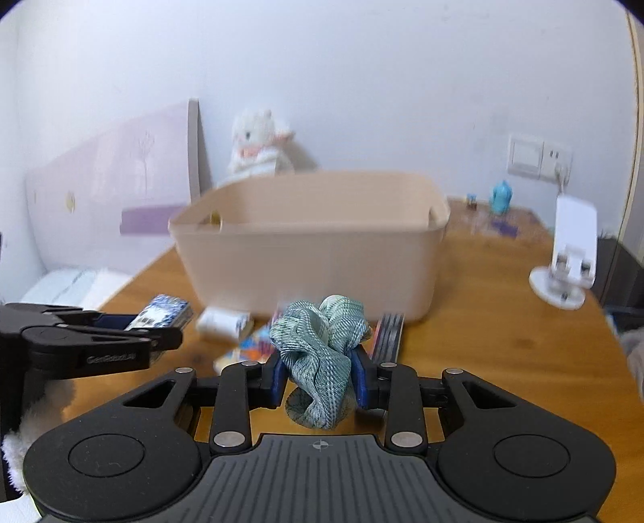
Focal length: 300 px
**Question:** depth of the green plaid scrunchie near (318, 342)
In centimeters, please.
**Answer:** 12.0 centimeters.

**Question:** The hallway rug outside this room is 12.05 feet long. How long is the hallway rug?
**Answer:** The hallway rug is 12.05 feet long.

**Question:** Looking at this photo, would you say the point at (157, 280) is nearer to the camera than the point at (109, 274)? Yes or no?
**Answer:** Yes.

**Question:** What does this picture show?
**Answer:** A black gripper pinches a piece of patterned fabric above a wooden tabletop with a beige bin and assorted small items, while a second gripper reaches in from the left.

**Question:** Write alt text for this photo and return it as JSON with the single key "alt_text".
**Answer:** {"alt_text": "A black robotic gripper holds a bunched-up checked cloth item in front of a beige plastic bin on a wooden surface."}

